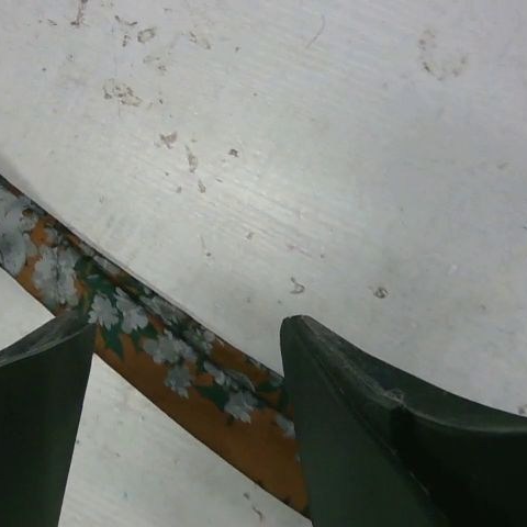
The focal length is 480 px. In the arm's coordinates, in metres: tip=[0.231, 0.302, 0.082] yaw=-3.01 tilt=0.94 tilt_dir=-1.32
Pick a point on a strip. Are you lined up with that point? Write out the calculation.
Strip: pixel (219, 392)
Going straight down, the gripper lands at: (215, 311)
Offset right in the picture ≈ 0.003 m
Offset up in the picture ≈ -0.036 m
Picture right, in the arm's axes = (cos(yaw), sin(yaw)) = (cos(-3.01), sin(-3.01)) = (-0.991, -0.131)
Picture up, in the arm's axes = (-sin(yaw), cos(yaw)) = (0.131, -0.991)
Move = offset right × picture right + offset up × picture up = 0.003 × (-0.991, -0.131) + (-0.036) × (0.131, -0.991) = (-0.008, 0.035) m
Target = tip + move = (0.231, 0.302) + (-0.008, 0.035) = (0.223, 0.337) m
Length of the move = √((-0.008)² + 0.035²) = 0.036 m
Lined up (within 0.02 m)? 0.036 ≥ 0.02, so no
